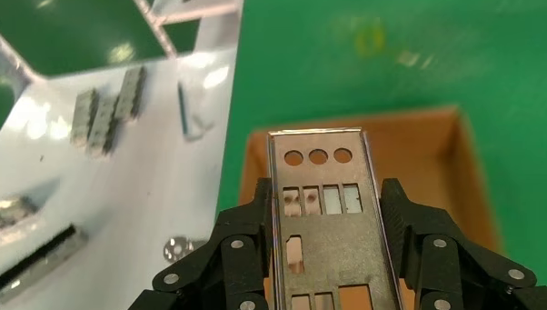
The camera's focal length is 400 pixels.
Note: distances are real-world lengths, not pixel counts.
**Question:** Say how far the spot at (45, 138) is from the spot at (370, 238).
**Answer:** 64.1 centimeters

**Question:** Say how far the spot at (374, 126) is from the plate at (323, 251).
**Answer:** 22.4 centimeters

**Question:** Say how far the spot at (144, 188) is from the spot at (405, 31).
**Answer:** 38.6 centimeters

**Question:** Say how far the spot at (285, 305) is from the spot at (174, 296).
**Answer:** 4.7 centimeters

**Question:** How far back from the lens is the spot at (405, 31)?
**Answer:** 44.7 centimeters

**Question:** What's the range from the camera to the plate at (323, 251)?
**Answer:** 14.6 centimeters

